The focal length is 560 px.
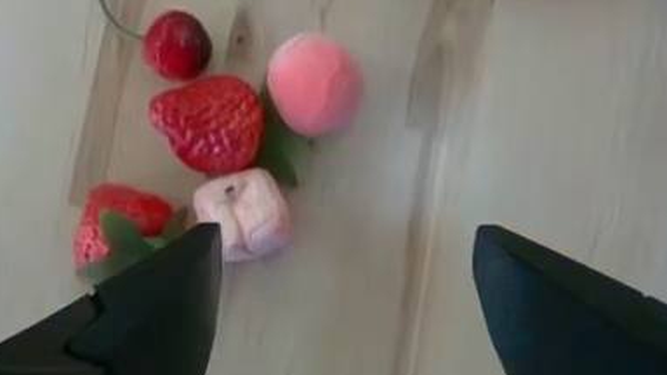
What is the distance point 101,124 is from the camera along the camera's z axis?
0.189 meters

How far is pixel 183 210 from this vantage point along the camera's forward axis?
17.9 centimetres

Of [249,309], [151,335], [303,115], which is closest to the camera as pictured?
[151,335]

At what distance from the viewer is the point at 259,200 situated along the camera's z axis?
0.170 metres

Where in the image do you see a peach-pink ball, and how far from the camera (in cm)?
[315,84], 16.7 cm

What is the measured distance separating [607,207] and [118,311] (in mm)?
174

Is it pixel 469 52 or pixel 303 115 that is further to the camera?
pixel 469 52

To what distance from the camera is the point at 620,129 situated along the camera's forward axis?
19.7 centimetres

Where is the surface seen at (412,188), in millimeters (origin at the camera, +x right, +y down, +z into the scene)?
(26, 0, 193)

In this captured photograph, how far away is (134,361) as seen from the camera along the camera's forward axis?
6.4 cm

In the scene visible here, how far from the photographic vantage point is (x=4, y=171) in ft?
0.613

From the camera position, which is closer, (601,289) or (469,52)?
(601,289)

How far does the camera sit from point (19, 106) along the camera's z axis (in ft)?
0.616

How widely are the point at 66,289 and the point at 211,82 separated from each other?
87mm

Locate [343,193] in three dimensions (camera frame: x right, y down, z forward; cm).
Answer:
(0.3, 0.2, 19.2)

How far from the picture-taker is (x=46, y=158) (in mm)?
188

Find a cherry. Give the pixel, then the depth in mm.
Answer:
(178, 44), 174 mm
